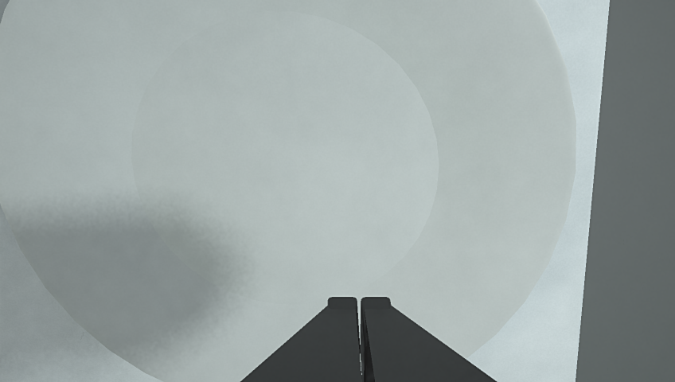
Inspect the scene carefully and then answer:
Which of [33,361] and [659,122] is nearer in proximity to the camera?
[33,361]

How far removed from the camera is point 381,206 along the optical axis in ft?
0.778

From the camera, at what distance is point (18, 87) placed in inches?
8.06

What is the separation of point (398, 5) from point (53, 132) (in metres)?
0.164

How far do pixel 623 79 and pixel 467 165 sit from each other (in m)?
0.756

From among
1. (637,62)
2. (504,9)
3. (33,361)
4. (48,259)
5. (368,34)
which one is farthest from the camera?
(637,62)

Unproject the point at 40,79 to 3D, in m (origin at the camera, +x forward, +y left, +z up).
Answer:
(0.206, 0.129, 0.048)

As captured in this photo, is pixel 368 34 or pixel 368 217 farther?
pixel 368 217

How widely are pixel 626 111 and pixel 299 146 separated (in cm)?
81.4

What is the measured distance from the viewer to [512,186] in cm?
21.9

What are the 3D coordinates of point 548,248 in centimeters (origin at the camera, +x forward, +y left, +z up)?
(21.9, -9.7, -2.7)

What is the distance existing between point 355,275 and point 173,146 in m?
0.113

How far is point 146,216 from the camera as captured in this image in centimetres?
24.4

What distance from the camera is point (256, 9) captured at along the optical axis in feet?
0.675

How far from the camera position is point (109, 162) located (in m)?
0.231

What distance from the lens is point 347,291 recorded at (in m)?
0.256

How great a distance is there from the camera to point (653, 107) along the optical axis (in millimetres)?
834
